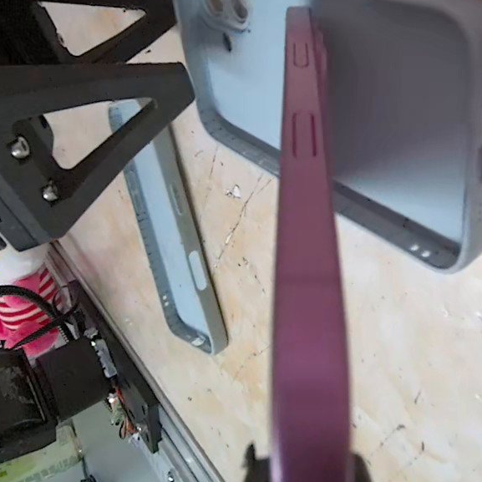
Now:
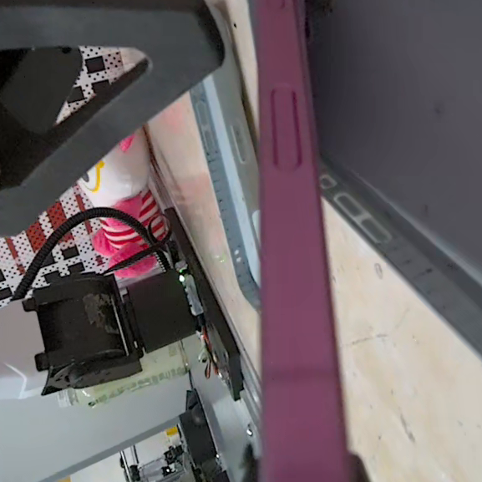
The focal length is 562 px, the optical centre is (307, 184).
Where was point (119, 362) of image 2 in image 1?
[36, 431]
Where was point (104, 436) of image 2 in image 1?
out of view
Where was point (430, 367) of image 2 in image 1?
hidden
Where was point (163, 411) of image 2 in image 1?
out of view
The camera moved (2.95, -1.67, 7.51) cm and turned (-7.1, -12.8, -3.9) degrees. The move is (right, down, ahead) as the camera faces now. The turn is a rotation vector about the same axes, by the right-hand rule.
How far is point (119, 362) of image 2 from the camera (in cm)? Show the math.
In image 1: (36, 431)
Lens distortion: small, but non-square pixels can throw off triangulation
Depth ≈ 46.9 cm
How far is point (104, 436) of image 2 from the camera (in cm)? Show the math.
In image 1: out of view, so can't triangulate
Depth ≈ 108.3 cm
